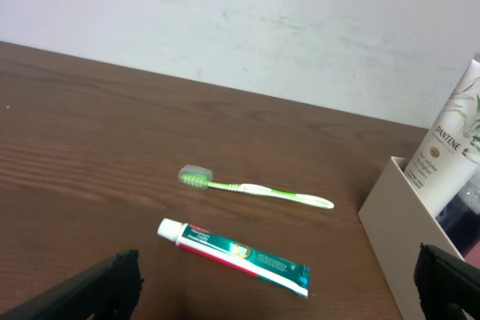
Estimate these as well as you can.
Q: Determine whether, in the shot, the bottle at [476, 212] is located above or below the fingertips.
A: The bottle at [476, 212] appears above the fingertips in the shot.
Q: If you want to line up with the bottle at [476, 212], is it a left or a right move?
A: Right, judging by the image.
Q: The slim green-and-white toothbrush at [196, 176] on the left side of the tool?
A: Yes.
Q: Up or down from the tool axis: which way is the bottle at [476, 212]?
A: In the end effector's frame, pointing straight at the bottle at [476, 212] requires the gripper to move down.
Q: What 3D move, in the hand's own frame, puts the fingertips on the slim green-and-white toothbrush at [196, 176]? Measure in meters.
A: Move the gripper 0.089 meters left, 0.090 meters down and 0.220 meters forward.
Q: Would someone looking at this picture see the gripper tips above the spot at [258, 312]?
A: Yes.
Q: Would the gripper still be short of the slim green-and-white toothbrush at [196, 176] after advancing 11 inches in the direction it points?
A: No.
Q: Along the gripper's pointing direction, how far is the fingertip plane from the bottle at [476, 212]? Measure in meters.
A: Around 0.139 meters forward.
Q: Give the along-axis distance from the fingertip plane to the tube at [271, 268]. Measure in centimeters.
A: Roughly 11.9 centimeters ahead of the tips.
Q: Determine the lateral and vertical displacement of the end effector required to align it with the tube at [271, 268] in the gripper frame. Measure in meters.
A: Aligning the claw with the tube at [271, 268] in gripper coordinates takes 0.001 meters left and 0.128 meters down.
